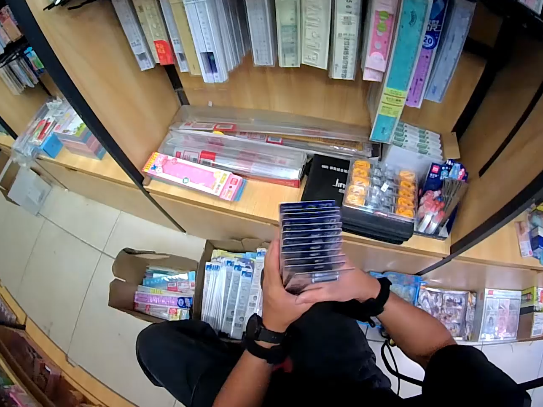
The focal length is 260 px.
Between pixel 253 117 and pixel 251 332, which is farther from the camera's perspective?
pixel 253 117

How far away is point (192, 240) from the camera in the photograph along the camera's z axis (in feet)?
3.607

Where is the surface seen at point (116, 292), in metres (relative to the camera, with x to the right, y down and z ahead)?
(-0.549, 0.334, 0.780)

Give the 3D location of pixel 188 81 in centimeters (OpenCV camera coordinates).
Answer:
(-24.6, -36.1, 68.6)

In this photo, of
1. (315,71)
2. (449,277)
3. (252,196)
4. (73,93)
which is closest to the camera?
(73,93)

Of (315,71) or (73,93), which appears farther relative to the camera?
(315,71)

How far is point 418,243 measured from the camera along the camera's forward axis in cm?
58.1

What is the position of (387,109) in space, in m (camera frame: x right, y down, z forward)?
(0.220, -0.172, 0.429)

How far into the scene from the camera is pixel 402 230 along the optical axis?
54.6 centimetres

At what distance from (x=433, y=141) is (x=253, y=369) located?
0.638 metres

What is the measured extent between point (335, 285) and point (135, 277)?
0.857 m

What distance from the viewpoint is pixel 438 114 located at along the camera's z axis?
54.2 centimetres

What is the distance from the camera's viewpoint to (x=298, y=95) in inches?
25.65

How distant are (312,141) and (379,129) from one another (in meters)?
0.239

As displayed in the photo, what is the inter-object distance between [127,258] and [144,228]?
10.59 inches

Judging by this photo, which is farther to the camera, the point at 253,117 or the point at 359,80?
the point at 253,117

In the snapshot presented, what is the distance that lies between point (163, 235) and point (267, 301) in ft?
2.818

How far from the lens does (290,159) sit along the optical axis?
677 millimetres

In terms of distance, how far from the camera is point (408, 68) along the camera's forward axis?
347 mm

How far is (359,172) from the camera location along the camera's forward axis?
590 millimetres

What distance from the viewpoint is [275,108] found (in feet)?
2.375

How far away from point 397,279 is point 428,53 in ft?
2.406

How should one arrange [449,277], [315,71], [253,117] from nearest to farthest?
[315,71] → [253,117] → [449,277]
